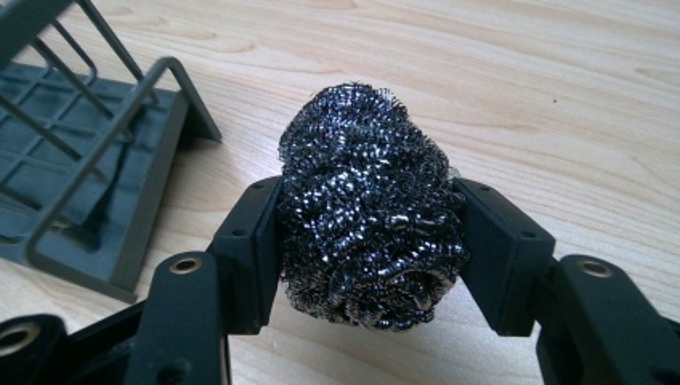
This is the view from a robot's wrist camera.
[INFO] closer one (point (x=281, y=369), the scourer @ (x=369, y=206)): The scourer @ (x=369, y=206).
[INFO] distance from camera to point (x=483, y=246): 0.083 m.
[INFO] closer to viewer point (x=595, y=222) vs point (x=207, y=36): Point (x=595, y=222).
